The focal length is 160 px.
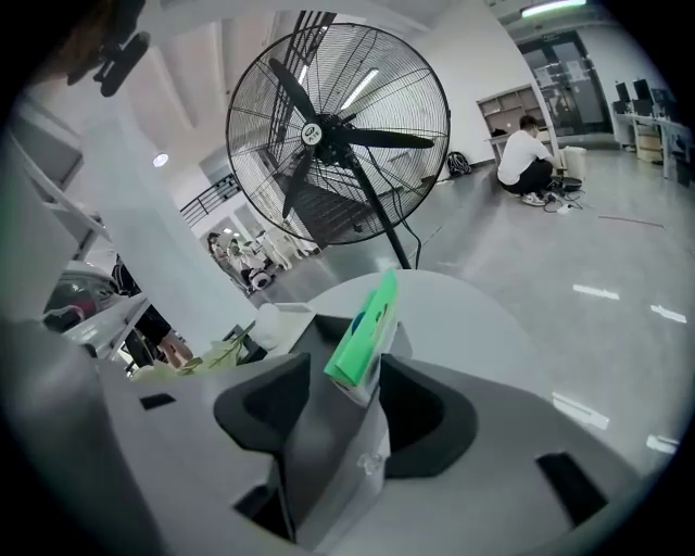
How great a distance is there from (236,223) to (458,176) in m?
5.696

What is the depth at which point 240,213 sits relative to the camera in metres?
4.336

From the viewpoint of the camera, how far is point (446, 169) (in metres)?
2.365

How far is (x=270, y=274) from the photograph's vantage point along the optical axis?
9.901ft

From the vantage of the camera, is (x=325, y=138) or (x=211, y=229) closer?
(x=325, y=138)

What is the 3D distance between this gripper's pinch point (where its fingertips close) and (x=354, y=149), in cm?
57.5

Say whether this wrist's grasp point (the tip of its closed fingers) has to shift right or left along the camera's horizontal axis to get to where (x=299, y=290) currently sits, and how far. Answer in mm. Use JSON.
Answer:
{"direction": "left", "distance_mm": 646}

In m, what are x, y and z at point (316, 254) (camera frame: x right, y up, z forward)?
(-0.529, 0.327, 2.688)

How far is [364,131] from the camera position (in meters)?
0.397

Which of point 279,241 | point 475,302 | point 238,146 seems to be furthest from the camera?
point 279,241

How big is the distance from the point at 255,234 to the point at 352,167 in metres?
4.969

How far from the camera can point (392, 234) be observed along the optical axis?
62.7 centimetres

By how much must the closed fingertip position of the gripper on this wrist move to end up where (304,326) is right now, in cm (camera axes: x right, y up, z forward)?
(-5.0, -1.5, 9.9)

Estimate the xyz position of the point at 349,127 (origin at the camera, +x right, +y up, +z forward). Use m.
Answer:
(0.002, 0.448, 0.403)

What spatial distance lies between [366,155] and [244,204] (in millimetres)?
5406

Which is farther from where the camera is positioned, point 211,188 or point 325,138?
point 211,188

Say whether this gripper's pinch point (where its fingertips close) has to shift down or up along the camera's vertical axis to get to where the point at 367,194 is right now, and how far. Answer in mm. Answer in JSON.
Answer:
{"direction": "up", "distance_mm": 349}

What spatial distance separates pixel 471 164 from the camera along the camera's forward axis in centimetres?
214.5

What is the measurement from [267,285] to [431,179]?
2911mm

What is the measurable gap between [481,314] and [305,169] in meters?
0.616

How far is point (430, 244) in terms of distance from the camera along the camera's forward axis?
1.435 m

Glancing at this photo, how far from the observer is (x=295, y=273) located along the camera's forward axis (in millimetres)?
2599

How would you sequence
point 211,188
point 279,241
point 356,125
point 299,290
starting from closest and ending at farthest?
point 356,125 < point 299,290 < point 279,241 < point 211,188

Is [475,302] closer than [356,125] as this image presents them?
Yes

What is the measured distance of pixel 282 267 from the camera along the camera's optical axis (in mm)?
3047

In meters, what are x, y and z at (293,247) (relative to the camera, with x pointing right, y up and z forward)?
(-0.965, 0.481, 2.798)

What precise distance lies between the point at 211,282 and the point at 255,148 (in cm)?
53.6
